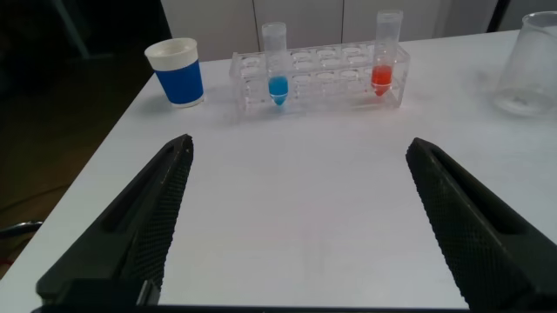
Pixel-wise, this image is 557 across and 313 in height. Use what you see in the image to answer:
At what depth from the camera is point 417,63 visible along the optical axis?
50.2 cm

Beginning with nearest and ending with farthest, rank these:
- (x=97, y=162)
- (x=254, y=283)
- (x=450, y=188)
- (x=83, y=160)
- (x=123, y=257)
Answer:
1. (x=123, y=257)
2. (x=450, y=188)
3. (x=254, y=283)
4. (x=97, y=162)
5. (x=83, y=160)

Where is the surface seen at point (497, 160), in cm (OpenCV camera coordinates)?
(24.7, 0.5, 30.8)

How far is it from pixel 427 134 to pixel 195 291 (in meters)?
0.317

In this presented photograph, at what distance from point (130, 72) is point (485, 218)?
2.971 metres

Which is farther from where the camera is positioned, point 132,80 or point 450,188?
point 132,80

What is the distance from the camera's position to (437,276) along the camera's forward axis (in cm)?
22.0

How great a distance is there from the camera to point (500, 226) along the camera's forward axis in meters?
0.074

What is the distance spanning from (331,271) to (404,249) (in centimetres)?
6.6

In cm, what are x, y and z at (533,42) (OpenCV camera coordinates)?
(30.1, -13.1, 32.3)

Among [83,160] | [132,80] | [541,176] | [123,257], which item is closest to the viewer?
[123,257]

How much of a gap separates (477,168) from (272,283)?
249mm

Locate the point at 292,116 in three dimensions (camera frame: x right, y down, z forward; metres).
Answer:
(0.028, -0.058, 0.413)

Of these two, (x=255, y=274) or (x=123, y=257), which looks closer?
(x=123, y=257)

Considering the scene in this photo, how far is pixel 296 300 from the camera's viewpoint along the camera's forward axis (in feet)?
0.710

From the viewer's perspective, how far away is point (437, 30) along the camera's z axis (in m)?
1.061

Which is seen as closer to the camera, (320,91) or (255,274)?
(255,274)

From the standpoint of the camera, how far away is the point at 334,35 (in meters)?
1.321

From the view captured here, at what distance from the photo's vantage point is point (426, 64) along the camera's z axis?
0.495m

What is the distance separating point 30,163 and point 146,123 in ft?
5.920

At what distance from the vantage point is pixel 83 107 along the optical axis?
85.62 inches

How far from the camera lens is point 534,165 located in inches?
11.65

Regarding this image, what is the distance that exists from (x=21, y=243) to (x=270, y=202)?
4.735 feet
